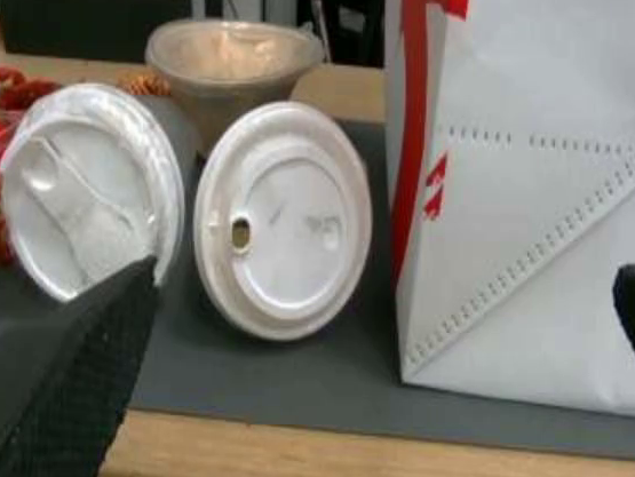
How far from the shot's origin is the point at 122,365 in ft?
0.347

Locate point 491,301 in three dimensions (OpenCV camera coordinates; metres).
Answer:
(0.080, 0.022, 0.252)

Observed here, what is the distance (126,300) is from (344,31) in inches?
101.95

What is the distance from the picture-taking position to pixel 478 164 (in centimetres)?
23.2

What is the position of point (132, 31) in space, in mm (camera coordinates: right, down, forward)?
(-254, -213, 773)

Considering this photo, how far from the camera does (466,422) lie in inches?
10.02

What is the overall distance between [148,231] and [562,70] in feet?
0.681

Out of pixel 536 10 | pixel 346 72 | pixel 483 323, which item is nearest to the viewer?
pixel 536 10

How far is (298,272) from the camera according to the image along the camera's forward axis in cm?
29.2

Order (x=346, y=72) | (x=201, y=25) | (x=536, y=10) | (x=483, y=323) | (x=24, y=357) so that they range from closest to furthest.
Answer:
1. (x=24, y=357)
2. (x=536, y=10)
3. (x=483, y=323)
4. (x=201, y=25)
5. (x=346, y=72)

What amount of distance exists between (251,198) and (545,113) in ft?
0.461

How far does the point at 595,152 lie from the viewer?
0.757 feet

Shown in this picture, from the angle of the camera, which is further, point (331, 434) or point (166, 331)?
point (166, 331)

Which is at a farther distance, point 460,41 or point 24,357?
point 460,41

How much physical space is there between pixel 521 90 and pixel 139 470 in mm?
194

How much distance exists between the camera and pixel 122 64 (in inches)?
30.34

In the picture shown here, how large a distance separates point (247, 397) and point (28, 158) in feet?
0.463

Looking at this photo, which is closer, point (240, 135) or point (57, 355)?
point (57, 355)

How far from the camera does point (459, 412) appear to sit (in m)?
0.259

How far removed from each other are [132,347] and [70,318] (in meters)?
0.015

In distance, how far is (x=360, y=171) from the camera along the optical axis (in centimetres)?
29.6

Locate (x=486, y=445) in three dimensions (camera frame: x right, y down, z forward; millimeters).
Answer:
(77, 70, 247)

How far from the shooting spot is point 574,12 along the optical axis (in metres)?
0.214
